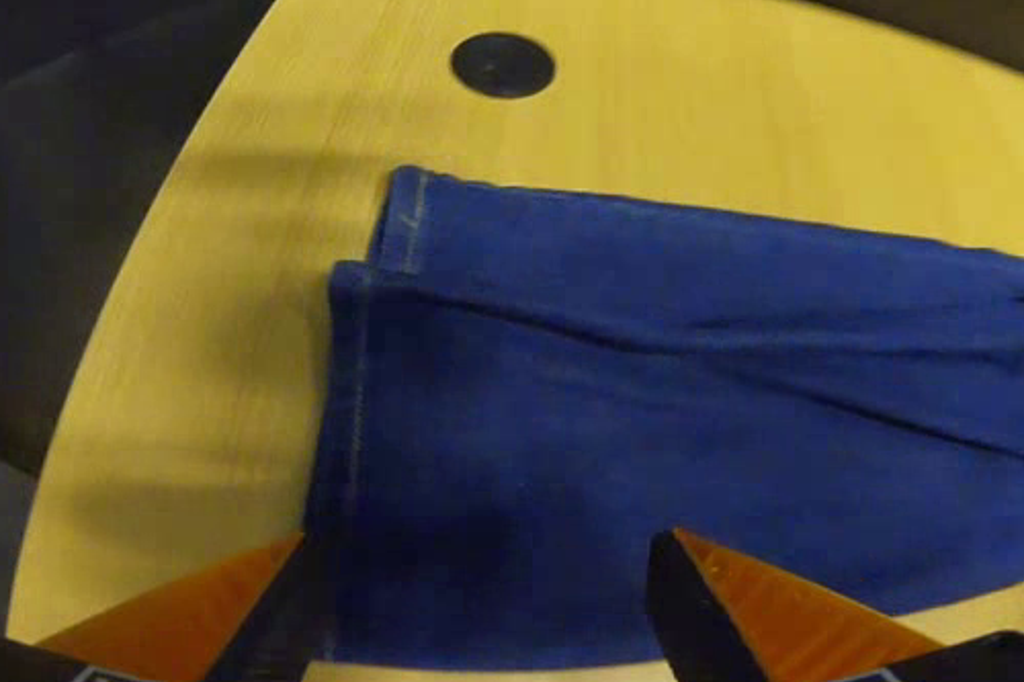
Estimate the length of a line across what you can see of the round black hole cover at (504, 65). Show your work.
Real span ≈ 5.1 cm
Edge pixels: (451, 65), (553, 65)
Span in the image = 553 − 451 = 102 px
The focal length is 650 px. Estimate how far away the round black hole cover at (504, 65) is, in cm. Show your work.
Depth = focal length × real span / span in the image = 650 × 5.1 / 102 = 32.5 cm
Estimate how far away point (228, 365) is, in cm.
22.7
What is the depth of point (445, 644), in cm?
17.9
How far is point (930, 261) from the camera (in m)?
0.273
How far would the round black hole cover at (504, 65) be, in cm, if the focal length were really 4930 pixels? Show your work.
Depth = focal length × real span / span in the image = 4930 × 5.1 / 102 = 246.5 cm
